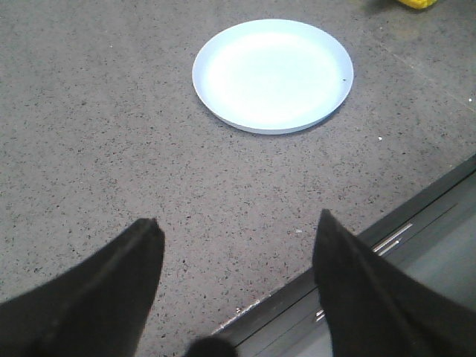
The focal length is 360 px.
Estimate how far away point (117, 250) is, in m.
0.09
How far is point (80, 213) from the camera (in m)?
0.34
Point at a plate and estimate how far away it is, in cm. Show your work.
Location: (270, 76)
Edge pixels: (193, 76), (352, 76)
Size in pixels = 352 - 193 = 159 px
Real size ≈ 18.0 cm
Depth = focal length * real size / size in pixels = 360 * 18.0 / 159 = 40.8 cm
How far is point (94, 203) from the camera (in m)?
0.35
